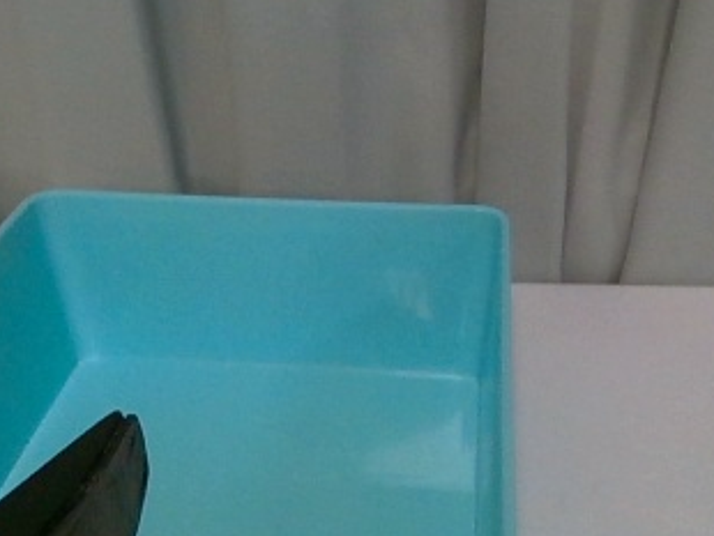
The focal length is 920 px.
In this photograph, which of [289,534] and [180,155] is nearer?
[289,534]

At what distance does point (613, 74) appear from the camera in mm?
463

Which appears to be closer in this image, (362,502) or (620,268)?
(362,502)

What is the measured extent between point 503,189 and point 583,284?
0.306ft

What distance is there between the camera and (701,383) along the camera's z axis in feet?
1.580

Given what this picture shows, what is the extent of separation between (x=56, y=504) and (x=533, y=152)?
0.430 m

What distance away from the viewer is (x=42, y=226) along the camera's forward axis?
1.528 feet

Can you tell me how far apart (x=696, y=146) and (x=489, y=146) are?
0.112m

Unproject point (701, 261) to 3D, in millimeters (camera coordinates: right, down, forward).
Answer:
(206, -4, 538)

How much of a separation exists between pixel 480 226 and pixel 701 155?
0.140 meters

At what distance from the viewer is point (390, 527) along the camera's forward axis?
0.406m

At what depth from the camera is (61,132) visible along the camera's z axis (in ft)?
1.655

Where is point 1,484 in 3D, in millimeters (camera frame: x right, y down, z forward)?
(-161, 98, 431)

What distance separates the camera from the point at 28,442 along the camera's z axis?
1.495 ft

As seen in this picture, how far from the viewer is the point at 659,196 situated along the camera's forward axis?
50.6 centimetres

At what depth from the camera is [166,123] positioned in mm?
505
